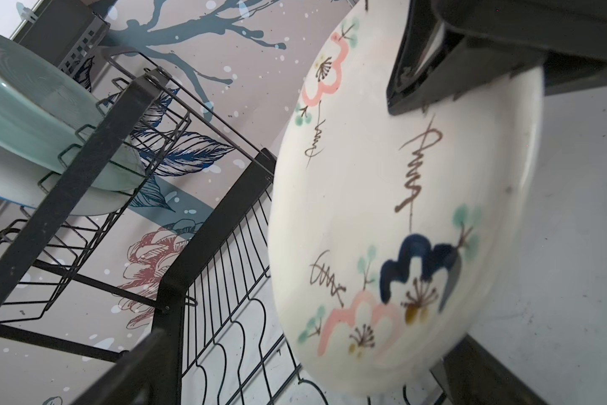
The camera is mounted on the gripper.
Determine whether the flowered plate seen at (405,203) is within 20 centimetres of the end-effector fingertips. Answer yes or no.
Yes
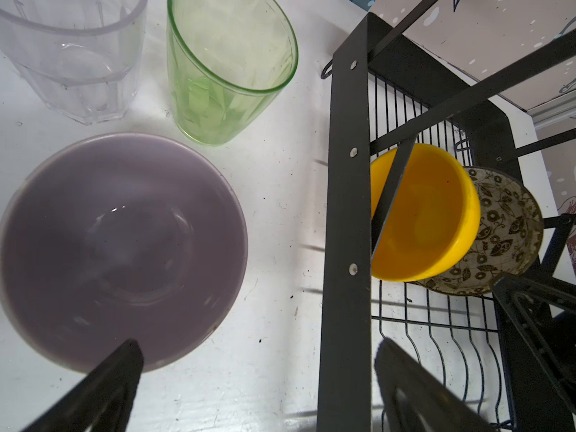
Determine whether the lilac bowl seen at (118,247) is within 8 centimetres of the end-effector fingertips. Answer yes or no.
No
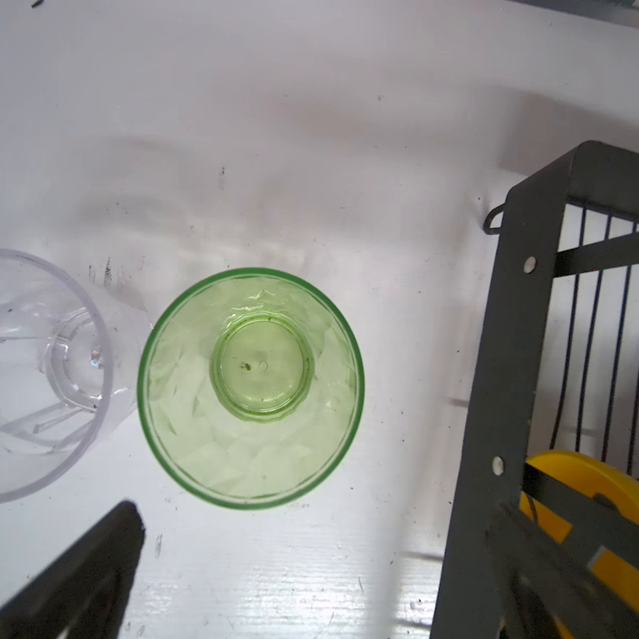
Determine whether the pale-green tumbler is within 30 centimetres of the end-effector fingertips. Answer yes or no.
Yes
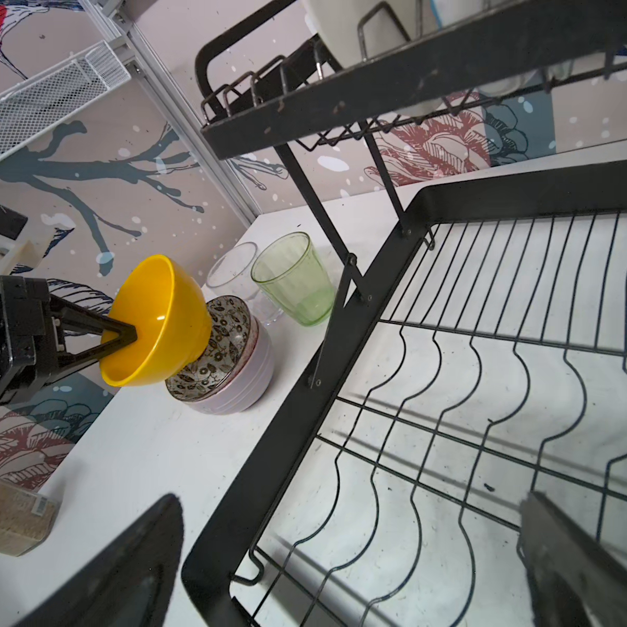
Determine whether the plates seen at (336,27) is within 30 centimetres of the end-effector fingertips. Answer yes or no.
Yes
